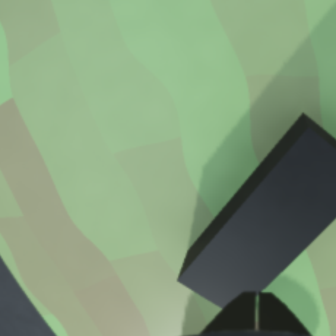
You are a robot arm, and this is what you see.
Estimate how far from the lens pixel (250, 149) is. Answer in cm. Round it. Roughly 21cm.
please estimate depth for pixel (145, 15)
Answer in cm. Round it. The camera is 20cm from pixel (145, 15).
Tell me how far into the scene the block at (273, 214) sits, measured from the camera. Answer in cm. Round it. About 18cm from the camera.
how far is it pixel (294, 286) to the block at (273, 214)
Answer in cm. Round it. They're about 8cm apart.
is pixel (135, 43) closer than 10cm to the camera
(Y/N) N
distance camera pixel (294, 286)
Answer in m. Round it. Looks like 0.24m.
